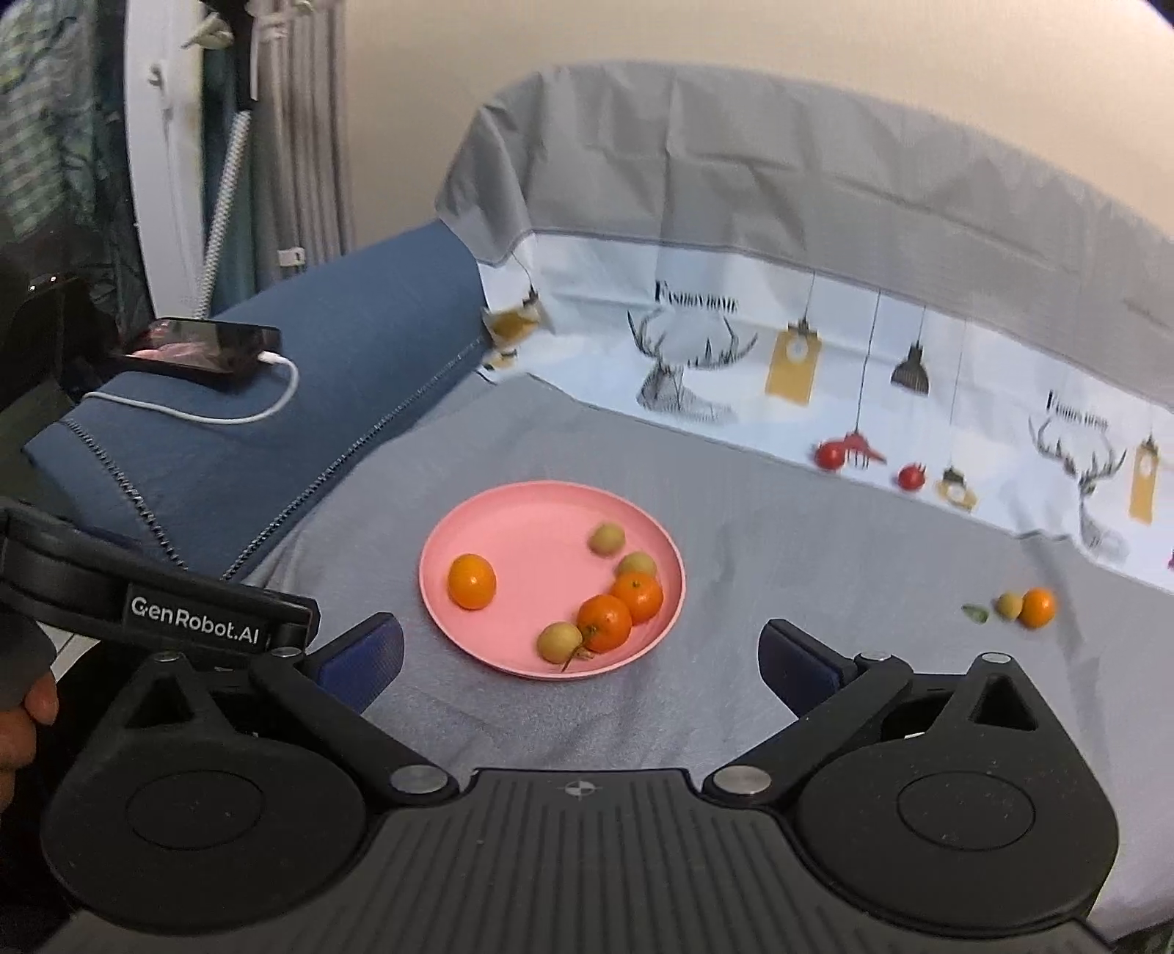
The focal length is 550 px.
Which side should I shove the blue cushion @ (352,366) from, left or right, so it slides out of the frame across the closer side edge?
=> right
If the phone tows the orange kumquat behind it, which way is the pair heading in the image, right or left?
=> left
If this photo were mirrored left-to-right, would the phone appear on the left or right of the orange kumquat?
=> right
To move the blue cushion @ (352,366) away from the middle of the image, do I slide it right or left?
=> left
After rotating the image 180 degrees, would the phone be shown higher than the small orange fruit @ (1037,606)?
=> no
